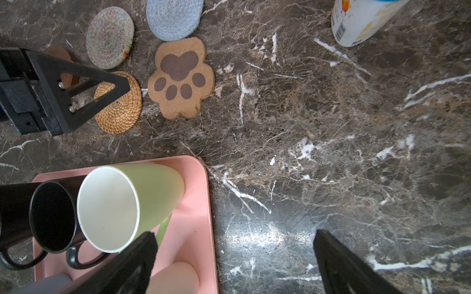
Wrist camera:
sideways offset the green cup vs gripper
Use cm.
14.5 cm left.
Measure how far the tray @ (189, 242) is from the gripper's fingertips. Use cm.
~20.0 cm.
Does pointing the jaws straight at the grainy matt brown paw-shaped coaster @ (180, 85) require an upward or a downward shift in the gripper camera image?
Up.
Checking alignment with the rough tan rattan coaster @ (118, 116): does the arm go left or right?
Left.
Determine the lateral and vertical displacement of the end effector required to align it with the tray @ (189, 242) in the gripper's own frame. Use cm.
7.0 cm left, then 15.5 cm down.
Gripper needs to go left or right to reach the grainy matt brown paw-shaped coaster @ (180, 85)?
Left.
